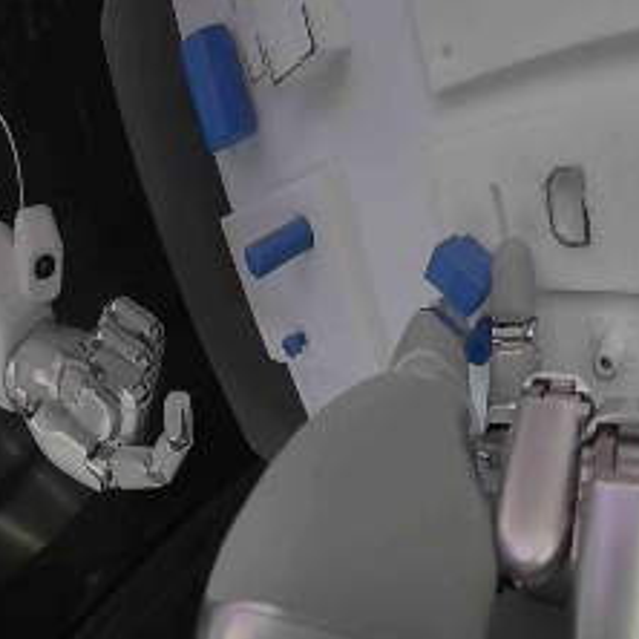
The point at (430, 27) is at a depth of 5 inches.
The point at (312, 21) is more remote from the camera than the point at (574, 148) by 2 inches.
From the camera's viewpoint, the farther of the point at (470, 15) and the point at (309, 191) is the point at (309, 191).
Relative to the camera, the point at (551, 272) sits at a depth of 5 inches.
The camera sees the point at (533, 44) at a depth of 4 inches.
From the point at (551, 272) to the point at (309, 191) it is 5 inches.
